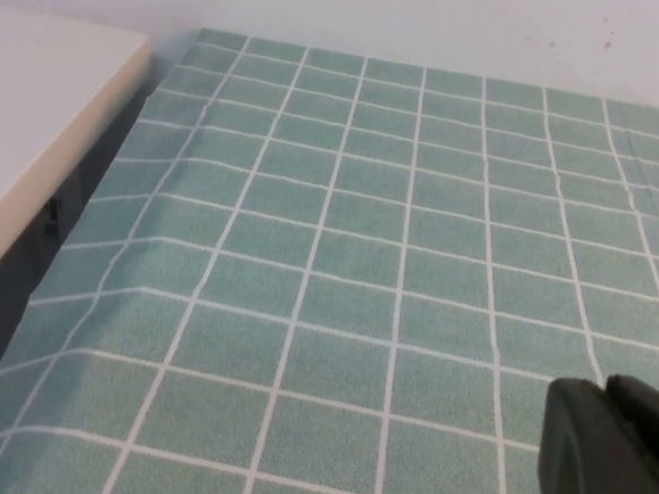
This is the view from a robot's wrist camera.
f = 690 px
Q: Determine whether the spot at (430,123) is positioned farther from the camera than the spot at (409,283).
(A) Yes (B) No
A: A
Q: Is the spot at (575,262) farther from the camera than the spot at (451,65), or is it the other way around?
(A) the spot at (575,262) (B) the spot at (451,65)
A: B
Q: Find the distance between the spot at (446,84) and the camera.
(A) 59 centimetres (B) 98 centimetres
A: A
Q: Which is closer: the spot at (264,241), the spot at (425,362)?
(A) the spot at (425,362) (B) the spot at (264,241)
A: A
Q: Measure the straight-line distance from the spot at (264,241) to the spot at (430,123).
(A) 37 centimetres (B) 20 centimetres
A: B
